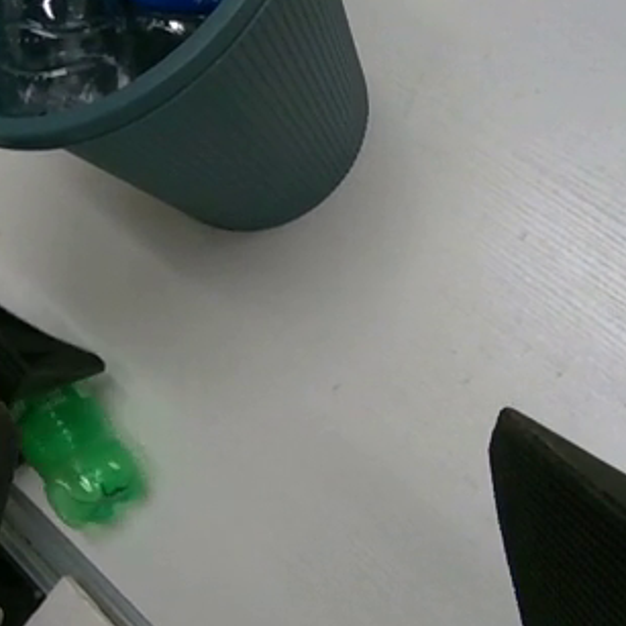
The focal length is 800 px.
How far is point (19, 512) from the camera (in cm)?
58.5
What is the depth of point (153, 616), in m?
0.54
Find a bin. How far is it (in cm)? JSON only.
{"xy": [239, 131], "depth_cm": 39.6}
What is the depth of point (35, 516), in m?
0.58
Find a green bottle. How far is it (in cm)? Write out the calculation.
Location: (90, 472)
Edges: (41, 474), (114, 434)
Span in the image = √((114 − 41)² + (474 − 434)²) = 83 px
Actual span ≈ 5.5 cm
Distance from the camera = focal length × actual span ÷ span in the image = 800 × 5.5 ÷ 83 = 53.0 cm
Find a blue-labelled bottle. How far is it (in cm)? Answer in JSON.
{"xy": [60, 19], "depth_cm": 38.1}
